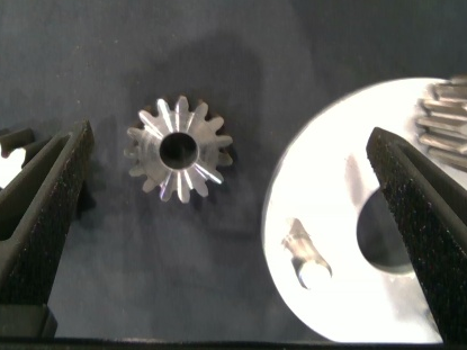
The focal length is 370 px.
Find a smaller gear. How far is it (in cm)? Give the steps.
Location: (176, 153)
Endpoints: (159, 187), (201, 104)
Apparent size = √((201 − 159)² + (187 − 104)²) = 93 px
True size ≈ 3.7 cm
Depth = focal length × true size / apparent size = 370 × 3.7 / 93 = 14.7 cm
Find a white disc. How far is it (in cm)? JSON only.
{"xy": [366, 308], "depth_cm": 18.3}
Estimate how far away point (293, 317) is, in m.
0.186
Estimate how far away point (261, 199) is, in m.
0.173
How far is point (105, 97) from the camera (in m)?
0.160
